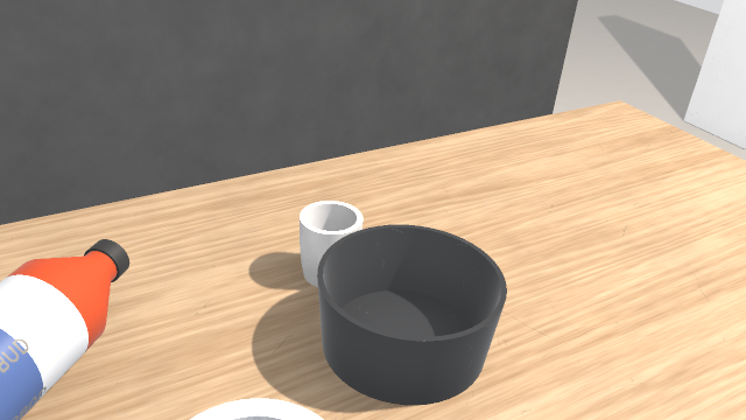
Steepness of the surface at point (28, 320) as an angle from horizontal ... 35 deg
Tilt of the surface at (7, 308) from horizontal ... 12 deg
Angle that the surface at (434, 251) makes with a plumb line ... 5 deg
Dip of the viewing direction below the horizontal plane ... 31 deg
